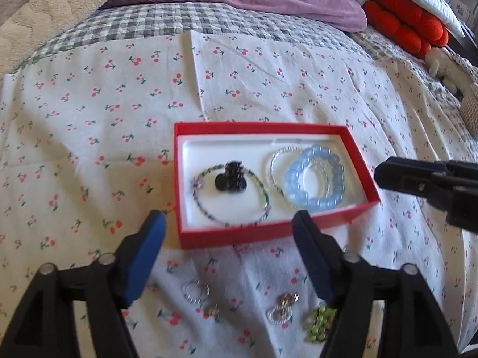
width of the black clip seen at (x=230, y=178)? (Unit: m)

I'd estimate 0.024 meters.

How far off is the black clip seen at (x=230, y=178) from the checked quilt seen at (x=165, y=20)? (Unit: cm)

Close to 30.4 centimeters.

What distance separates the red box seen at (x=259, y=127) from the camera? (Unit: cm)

Estimated at 19.6 centimeters.

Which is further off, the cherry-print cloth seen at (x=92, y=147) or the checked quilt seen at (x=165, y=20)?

The checked quilt is farther.

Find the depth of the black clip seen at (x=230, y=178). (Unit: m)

The black clip seen at (x=230, y=178) sits about 0.164 meters away.

